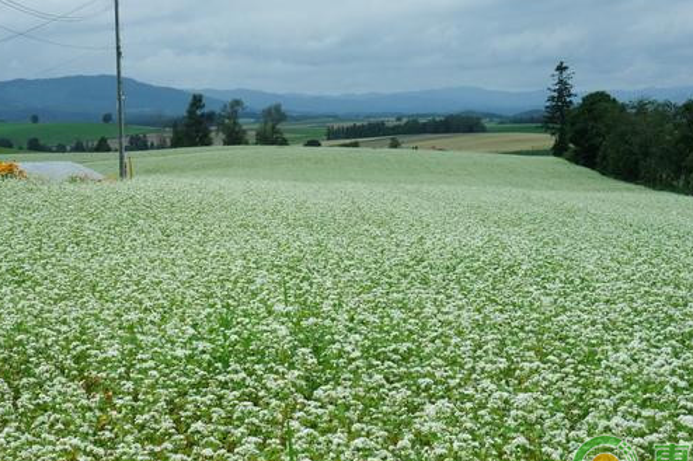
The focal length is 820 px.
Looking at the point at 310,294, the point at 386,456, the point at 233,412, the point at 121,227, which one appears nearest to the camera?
the point at 386,456

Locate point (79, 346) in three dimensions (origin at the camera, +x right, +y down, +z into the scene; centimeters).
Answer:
(-440, 192, 1356)

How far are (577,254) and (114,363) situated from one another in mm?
15475

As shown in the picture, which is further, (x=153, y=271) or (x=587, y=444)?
(x=153, y=271)

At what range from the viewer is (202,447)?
974 centimetres

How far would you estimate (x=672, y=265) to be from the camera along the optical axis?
2209cm

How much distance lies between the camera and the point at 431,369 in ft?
39.7

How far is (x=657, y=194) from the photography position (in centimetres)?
6092

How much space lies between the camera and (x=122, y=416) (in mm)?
10646

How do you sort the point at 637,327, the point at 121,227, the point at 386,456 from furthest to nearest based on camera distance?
the point at 121,227 > the point at 637,327 > the point at 386,456

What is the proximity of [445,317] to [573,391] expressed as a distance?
4.21 m

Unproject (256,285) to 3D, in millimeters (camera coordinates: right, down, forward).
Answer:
(-2003, 1212, 18164)

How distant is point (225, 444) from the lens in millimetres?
9956

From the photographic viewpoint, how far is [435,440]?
9545mm

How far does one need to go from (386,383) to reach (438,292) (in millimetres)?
6846

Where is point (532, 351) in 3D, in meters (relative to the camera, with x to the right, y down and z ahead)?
(3.05, 1.98, 13.38)

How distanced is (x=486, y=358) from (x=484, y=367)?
0.24 metres

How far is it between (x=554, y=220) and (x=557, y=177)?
44.1 m

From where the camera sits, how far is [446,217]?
3391 centimetres

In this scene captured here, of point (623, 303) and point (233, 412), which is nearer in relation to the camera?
point (233, 412)

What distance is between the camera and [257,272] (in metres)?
19.7

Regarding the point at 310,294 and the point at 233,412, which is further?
the point at 310,294

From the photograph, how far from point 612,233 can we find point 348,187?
24.7 meters
